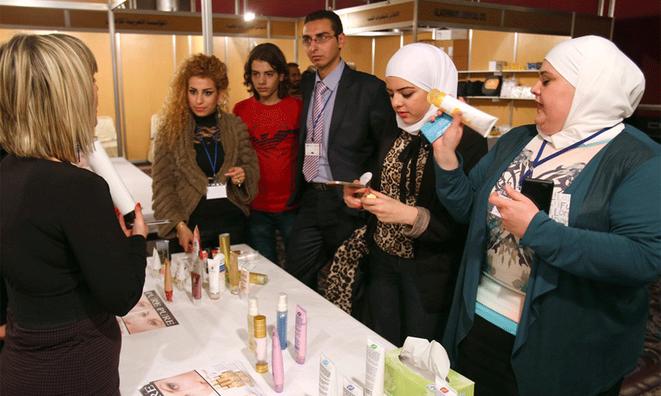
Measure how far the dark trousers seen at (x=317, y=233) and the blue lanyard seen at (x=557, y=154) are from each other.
4.0 feet
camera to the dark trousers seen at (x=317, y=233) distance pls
9.1 feet
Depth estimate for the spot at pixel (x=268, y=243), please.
9.8 feet
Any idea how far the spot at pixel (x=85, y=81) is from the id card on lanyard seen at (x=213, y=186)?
3.9 feet
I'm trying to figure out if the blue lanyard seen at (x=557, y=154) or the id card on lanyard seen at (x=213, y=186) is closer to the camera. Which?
the blue lanyard
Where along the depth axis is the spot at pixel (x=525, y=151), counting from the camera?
6.0 feet
